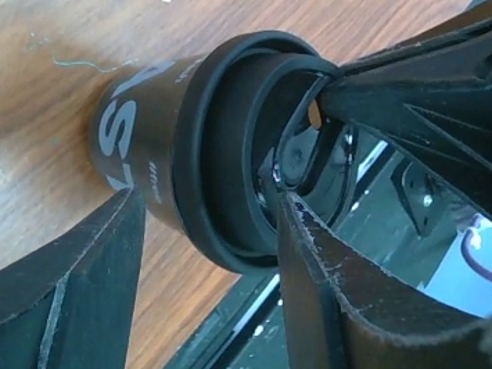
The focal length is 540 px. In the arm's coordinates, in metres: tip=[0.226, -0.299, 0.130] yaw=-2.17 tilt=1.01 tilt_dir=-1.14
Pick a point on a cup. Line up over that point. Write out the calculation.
Cup: at (154, 135)
Where the gripper would land: (44, 159)
Gap right in the image ≈ 0.010 m
Gap up in the image ≈ 0.015 m
Image right, in the arm's axes = (cos(yaw), sin(yaw)) = (cos(-2.17), sin(-2.17)) = (-0.564, -0.826)
Image up, in the arm's axes = (-sin(yaw), cos(yaw)) = (0.826, -0.564)
Move = gap right · image right + gap up · image up = 0.010 · (-0.564, -0.826) + 0.015 · (0.826, -0.564) = (0.007, -0.017) m
Target = tip + move = (0.226, -0.299) + (0.007, -0.017) = (0.233, -0.316) m
Distance to move = √(0.007² + (-0.017)²) = 0.018 m
Already lined up (within 0.02 m)? 0.018 < 0.02, so yes
